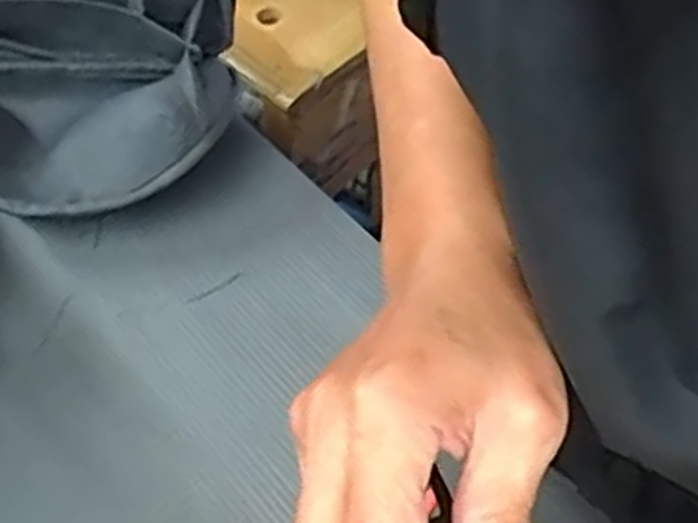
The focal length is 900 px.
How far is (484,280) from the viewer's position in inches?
10.26

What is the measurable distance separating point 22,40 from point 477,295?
328mm

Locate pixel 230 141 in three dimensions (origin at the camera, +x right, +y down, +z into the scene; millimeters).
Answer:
(-60, -62, 455)

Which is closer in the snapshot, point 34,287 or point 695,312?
point 695,312

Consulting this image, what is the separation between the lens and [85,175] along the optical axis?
428 millimetres

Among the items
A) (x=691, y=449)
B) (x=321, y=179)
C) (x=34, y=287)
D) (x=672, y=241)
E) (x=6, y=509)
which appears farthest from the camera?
(x=321, y=179)

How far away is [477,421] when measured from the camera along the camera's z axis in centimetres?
24.0

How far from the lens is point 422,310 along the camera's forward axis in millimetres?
254

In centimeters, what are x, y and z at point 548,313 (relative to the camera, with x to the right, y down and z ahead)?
(5.3, 1.4, 24.9)

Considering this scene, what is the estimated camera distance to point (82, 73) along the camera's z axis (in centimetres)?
45.2

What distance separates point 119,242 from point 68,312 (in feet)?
0.147

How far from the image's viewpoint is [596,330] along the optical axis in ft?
0.808

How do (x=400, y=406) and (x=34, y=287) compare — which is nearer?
(x=400, y=406)

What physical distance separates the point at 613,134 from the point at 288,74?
2.114ft

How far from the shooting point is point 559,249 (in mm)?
237

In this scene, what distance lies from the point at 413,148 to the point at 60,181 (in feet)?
0.682

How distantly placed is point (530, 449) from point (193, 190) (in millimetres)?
266

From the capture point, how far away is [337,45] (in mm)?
850

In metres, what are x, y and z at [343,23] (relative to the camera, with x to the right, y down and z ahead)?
(-0.005, -0.230, 0.866)

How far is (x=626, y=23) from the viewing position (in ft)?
0.631

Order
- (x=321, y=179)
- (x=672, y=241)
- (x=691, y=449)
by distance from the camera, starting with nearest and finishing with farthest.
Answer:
1. (x=672, y=241)
2. (x=691, y=449)
3. (x=321, y=179)

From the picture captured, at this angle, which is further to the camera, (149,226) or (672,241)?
(149,226)

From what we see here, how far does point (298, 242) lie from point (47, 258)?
0.127 metres
